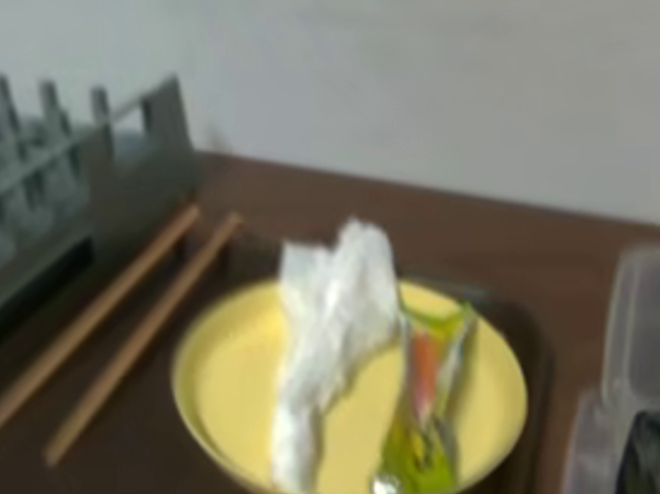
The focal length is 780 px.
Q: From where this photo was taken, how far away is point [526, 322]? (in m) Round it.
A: About 0.50 m from the camera.
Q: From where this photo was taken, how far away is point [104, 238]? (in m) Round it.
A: About 0.55 m from the camera.
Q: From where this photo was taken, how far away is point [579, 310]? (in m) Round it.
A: About 0.52 m from the camera.
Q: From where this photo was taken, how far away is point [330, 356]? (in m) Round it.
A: About 0.44 m from the camera.
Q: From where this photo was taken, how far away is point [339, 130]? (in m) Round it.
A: About 0.67 m from the camera.
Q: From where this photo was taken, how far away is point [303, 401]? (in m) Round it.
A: About 0.41 m from the camera.
